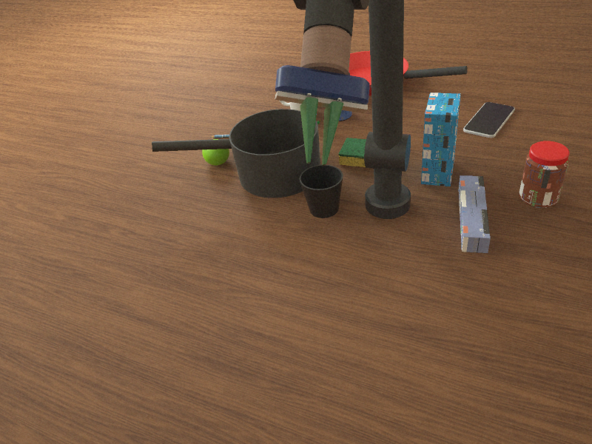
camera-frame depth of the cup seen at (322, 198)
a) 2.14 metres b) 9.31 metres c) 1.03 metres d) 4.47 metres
c

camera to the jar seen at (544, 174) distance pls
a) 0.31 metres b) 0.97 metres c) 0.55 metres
b

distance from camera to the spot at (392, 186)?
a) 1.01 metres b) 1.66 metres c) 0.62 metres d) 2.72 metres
a

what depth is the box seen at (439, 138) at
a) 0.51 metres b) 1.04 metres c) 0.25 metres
b

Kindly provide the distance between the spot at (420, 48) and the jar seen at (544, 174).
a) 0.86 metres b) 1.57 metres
a

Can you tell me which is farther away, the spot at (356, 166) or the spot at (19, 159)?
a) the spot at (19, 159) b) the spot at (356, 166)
a

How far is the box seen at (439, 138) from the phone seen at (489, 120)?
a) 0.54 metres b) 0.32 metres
b

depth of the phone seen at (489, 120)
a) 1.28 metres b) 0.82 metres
a

